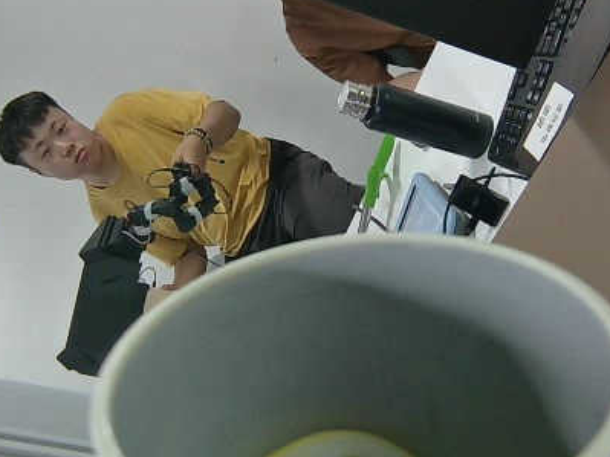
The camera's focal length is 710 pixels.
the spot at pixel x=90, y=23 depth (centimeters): 251.4
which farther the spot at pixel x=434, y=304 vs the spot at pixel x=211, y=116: spot at pixel x=211, y=116
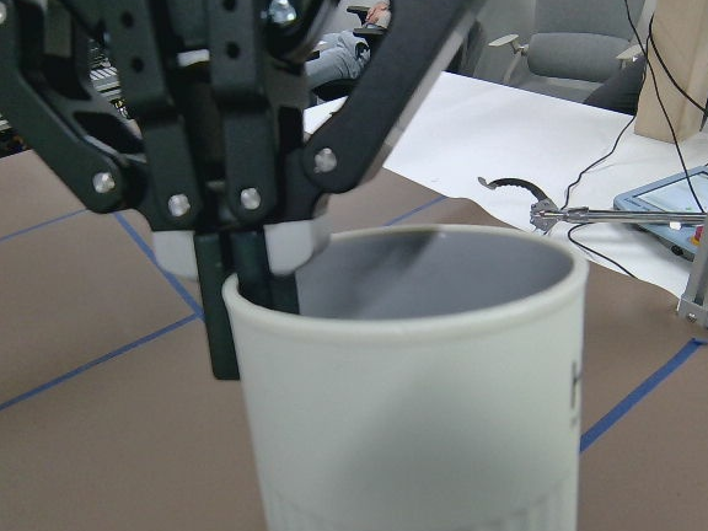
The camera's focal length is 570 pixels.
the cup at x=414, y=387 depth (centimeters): 10.8
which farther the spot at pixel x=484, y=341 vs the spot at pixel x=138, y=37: spot at pixel x=138, y=37
